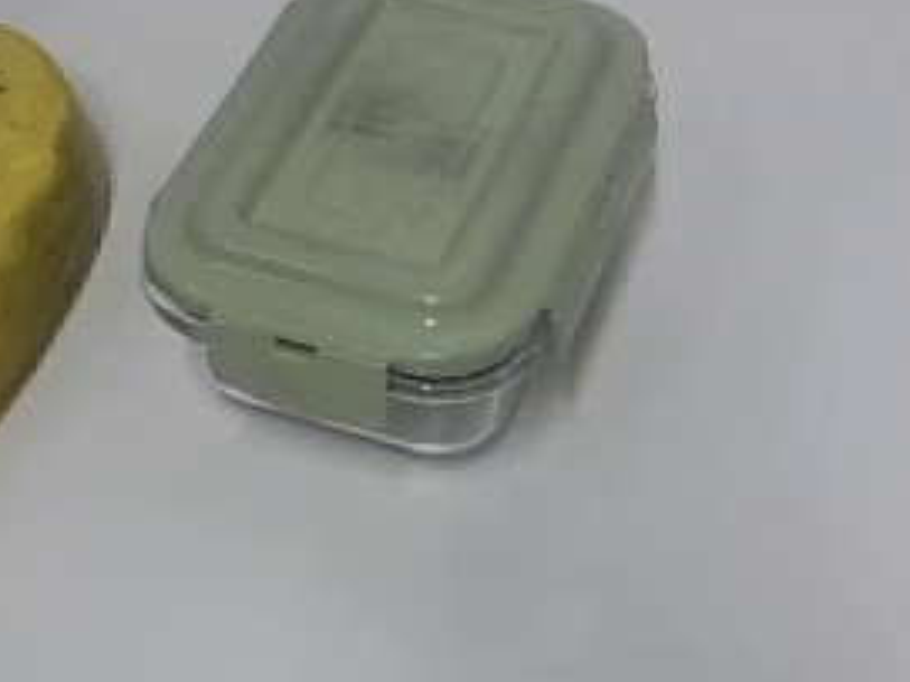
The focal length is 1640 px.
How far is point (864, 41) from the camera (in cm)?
52.6
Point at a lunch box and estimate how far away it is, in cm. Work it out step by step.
Location: (397, 196)
Edges: (219, 103), (600, 294)
Apparent size = √((600 - 219)² + (294 - 103)²) = 426 px
Physical size ≈ 11.1 cm
Depth = focal length × physical size / apparent size = 1640 × 11.1 / 426 = 42.7 cm
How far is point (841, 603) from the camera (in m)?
0.407
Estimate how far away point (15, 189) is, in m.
0.439
